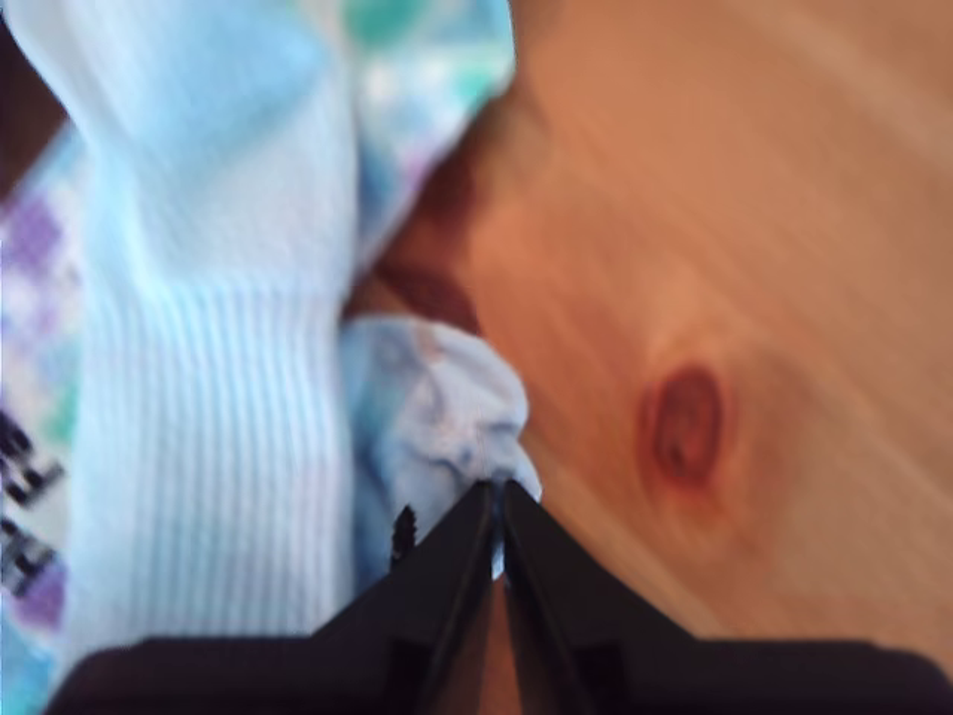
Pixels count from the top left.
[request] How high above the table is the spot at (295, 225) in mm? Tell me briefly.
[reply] Measured up from the table, the spot at (295, 225) is at 18 millimetres.
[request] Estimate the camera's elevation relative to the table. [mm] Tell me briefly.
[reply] The camera is 137 millimetres above the table.
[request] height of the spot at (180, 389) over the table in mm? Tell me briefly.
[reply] Measured up from the table, the spot at (180, 389) is at 18 millimetres.
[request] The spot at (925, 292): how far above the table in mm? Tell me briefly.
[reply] Measured up from the table, the spot at (925, 292) is at 0 millimetres.
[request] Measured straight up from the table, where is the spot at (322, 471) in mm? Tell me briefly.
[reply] Relative to the table, the height of the spot at (322, 471) is 16 millimetres.
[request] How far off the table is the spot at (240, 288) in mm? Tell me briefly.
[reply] Relative to the table, the height of the spot at (240, 288) is 20 millimetres.
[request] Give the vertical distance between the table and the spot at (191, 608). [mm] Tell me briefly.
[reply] Measured up from the table, the spot at (191, 608) is at 17 millimetres.
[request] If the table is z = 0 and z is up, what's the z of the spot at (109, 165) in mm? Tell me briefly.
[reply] The spot at (109, 165) is 21 millimetres above the table.
